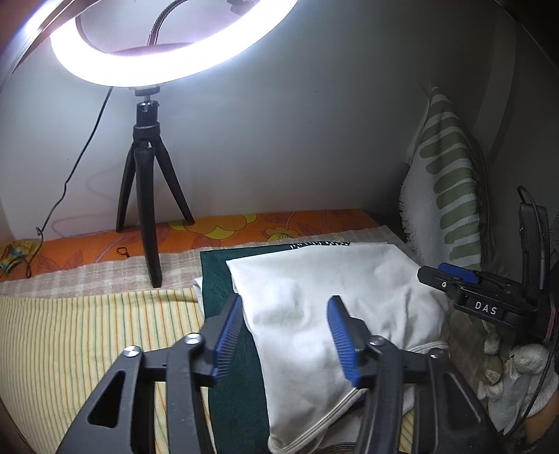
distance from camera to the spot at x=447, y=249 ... 16.0 inches
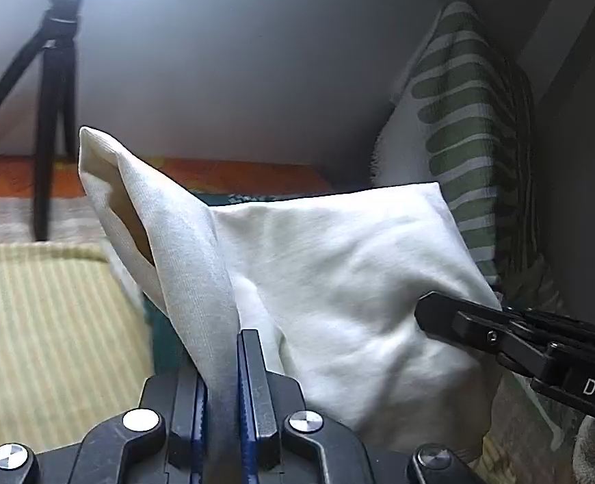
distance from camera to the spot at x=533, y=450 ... 18.6 inches
